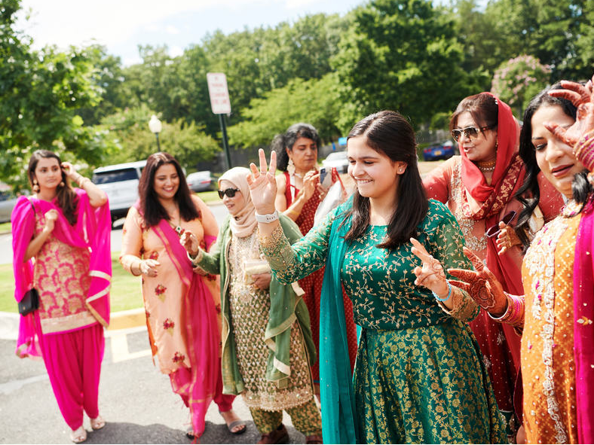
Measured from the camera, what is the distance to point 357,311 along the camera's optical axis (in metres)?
2.05

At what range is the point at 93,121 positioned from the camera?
44.2m

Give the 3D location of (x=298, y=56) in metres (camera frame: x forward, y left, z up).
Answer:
(40.08, -0.09, 12.96)

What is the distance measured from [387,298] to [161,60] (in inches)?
1888

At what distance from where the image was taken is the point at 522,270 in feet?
5.61

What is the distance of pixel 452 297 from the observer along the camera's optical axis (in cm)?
176

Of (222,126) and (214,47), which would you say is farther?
(214,47)

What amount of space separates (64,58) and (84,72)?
0.35 meters

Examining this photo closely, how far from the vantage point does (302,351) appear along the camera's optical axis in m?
3.07

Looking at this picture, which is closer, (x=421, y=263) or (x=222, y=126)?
(x=421, y=263)

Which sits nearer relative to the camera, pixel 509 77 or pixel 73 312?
pixel 73 312

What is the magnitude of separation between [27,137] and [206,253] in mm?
5853

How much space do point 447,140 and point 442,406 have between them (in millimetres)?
20978

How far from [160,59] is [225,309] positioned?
154 feet

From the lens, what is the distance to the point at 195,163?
99.5ft

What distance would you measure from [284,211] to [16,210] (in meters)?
1.96

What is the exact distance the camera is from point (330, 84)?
28.8m

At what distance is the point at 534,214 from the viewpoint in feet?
7.72

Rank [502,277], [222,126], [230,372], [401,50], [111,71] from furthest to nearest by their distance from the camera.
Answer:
[111,71], [401,50], [222,126], [230,372], [502,277]

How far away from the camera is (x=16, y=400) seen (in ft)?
14.0

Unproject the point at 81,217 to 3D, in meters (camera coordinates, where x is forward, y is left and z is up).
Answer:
(3.81, 1.59, 0.04)

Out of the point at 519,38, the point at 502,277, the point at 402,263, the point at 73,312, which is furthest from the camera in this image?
the point at 519,38

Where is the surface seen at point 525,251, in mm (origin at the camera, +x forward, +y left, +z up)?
(2425, -1075, -138)
